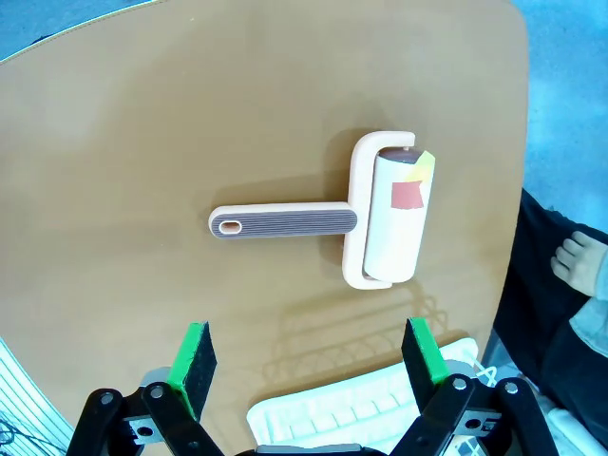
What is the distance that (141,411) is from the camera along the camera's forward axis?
0.086 m

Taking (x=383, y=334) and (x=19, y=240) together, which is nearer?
(x=19, y=240)

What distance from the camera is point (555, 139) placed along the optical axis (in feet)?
4.082

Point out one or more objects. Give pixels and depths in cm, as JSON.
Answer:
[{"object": "table", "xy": [143, 143], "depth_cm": 22.2}, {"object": "lint roller", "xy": [355, 219], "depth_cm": 25.6}]

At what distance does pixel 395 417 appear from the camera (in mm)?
361

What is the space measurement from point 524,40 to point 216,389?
0.487 meters

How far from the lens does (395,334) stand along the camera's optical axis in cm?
37.3

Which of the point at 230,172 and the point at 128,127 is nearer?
the point at 128,127

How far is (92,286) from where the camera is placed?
0.254 m

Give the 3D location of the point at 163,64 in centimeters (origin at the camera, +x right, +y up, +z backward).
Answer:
(-9.5, 11.5, -20.2)

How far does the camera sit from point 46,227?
223 millimetres

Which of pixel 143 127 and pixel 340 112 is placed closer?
pixel 143 127

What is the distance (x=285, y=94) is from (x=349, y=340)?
0.835 ft

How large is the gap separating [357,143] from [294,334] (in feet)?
0.636

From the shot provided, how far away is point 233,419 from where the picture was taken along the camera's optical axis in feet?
1.208

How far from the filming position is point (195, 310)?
0.954ft

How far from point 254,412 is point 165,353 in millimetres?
128

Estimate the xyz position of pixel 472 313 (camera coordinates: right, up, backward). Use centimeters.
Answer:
(21.6, -10.2, -39.7)
